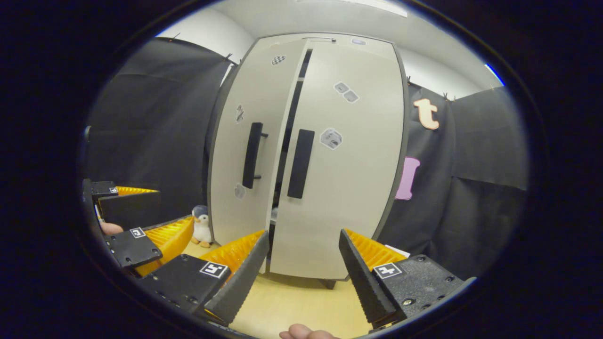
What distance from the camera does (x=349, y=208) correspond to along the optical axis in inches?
11.45

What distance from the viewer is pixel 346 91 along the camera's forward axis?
262mm

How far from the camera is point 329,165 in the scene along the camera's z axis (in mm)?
284

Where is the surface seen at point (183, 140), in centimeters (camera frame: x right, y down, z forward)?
(-95.3, -30.1, 89.2)

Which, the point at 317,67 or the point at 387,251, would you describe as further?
the point at 317,67

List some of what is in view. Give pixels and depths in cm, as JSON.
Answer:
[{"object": "small penguin toy", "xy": [202, 226], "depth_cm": 54.3}]

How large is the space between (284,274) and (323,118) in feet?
1.459

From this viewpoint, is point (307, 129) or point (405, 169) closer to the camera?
point (307, 129)

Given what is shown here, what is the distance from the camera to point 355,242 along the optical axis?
115 mm

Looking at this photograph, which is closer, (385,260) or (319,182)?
(385,260)

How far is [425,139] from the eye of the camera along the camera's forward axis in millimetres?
757

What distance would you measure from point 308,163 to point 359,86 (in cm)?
22.3

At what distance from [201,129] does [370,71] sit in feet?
4.334

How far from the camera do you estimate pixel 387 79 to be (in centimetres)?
24.2

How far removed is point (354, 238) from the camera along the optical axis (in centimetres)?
12.3

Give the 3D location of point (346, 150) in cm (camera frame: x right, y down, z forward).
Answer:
(8.3, -5.0, 27.8)

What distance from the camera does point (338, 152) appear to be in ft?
0.918

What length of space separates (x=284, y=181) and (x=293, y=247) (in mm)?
176
